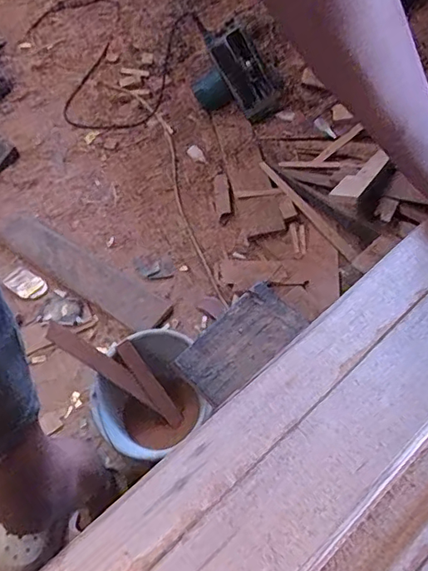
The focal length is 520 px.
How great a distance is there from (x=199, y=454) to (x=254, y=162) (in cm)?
134.3

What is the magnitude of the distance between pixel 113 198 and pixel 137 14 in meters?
0.939

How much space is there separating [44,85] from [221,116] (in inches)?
27.72

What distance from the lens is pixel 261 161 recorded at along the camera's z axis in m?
1.579

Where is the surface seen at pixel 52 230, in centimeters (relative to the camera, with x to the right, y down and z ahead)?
(-45.3, -15.6, 150.5)

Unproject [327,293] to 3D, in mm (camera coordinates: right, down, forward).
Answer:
(290, 20, 1314)

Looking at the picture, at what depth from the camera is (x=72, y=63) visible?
77.55 inches

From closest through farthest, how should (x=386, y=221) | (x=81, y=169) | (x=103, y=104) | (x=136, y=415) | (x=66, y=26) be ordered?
(x=136, y=415), (x=386, y=221), (x=81, y=169), (x=103, y=104), (x=66, y=26)

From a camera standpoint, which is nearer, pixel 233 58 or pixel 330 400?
pixel 330 400

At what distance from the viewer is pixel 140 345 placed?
1196 mm

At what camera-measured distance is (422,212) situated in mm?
1151

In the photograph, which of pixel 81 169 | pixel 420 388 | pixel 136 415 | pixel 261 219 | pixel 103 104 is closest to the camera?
pixel 420 388

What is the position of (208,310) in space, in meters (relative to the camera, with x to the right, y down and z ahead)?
(-0.014, 0.062, 1.333)

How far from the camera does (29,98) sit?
187.5 cm

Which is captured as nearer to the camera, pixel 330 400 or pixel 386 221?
pixel 330 400

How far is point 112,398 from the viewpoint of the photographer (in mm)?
1120

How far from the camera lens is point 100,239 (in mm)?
1496

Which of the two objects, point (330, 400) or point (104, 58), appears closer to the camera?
point (330, 400)

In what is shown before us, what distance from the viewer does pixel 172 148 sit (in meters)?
1.661

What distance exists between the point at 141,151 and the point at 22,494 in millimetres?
1278

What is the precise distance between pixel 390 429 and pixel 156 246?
3.913 ft

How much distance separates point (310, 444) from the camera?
32.7cm

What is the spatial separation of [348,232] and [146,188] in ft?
2.061
